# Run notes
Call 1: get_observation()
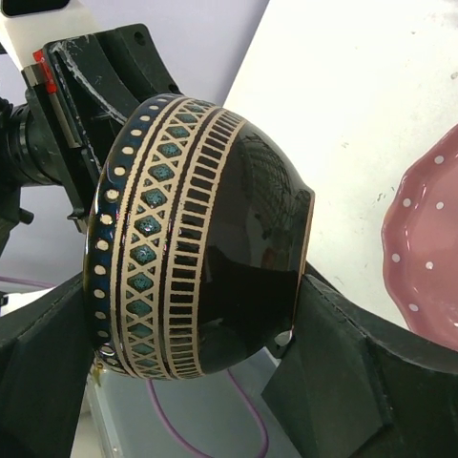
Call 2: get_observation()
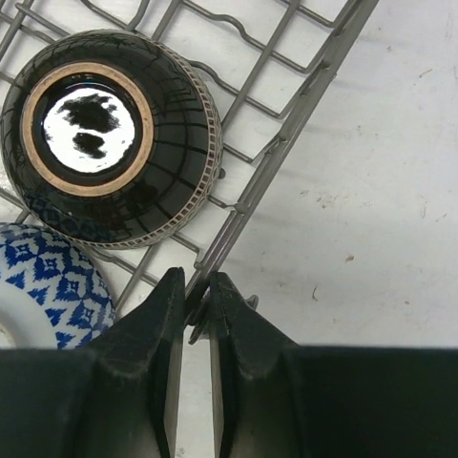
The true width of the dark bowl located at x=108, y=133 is 3.7 inches.
